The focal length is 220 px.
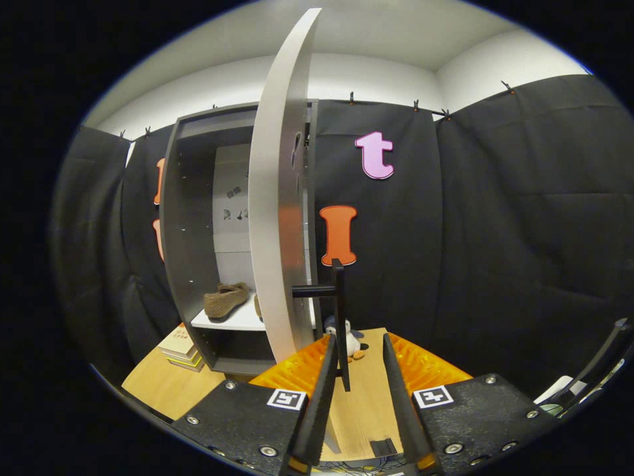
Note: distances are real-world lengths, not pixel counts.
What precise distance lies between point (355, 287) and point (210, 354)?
0.83 m

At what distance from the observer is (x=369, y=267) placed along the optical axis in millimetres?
1115

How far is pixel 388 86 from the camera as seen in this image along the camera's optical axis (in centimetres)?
121.3

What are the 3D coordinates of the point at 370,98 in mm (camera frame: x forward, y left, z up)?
(1201, -314, 1139)

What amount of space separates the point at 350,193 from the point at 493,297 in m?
0.95

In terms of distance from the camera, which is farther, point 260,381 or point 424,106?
point 424,106

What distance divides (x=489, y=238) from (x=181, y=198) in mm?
1233

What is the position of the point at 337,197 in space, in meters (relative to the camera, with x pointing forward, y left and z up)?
(1.088, -0.098, 0.239)

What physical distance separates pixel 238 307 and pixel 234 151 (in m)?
0.63

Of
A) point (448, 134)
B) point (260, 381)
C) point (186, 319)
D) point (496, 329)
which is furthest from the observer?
point (448, 134)

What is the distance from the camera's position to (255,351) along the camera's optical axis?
606mm

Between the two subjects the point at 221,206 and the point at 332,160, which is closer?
the point at 221,206

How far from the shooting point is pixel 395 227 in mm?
1092

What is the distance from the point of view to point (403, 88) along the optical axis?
4.000 ft

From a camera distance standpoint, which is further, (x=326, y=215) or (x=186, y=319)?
(x=326, y=215)

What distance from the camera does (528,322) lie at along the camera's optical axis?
52.7 centimetres

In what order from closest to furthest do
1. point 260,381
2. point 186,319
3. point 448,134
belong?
point 260,381
point 186,319
point 448,134

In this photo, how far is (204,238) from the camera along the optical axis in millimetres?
667

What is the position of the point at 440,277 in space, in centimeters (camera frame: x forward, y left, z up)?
(109.3, -70.9, -26.2)

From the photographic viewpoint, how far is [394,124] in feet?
3.46

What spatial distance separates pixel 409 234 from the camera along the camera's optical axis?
108.3 cm

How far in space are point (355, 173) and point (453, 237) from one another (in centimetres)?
66.7

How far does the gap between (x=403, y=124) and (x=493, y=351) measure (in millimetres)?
1551
